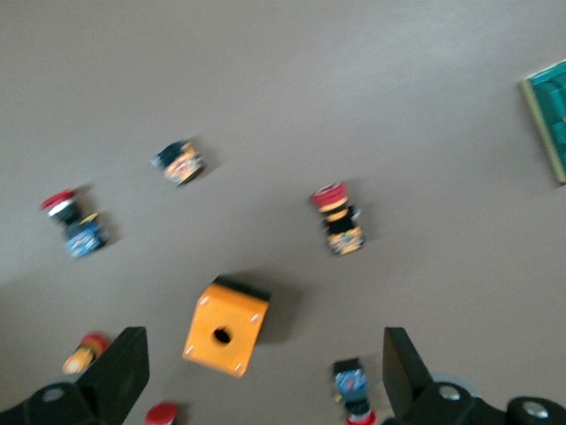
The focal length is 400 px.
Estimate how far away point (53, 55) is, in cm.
45.9
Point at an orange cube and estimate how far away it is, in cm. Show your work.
Location: (226, 326)
Opposite edges: (211, 367), (238, 290)
Size in the image = √((238 - 211)² + (367 - 290)²) = 82 px
Real size ≈ 8.9 cm
Distance = focal length · real size / size in the image = 400 · 8.9 / 82 = 43.4 cm
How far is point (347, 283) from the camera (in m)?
0.477
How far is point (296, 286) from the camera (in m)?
0.484
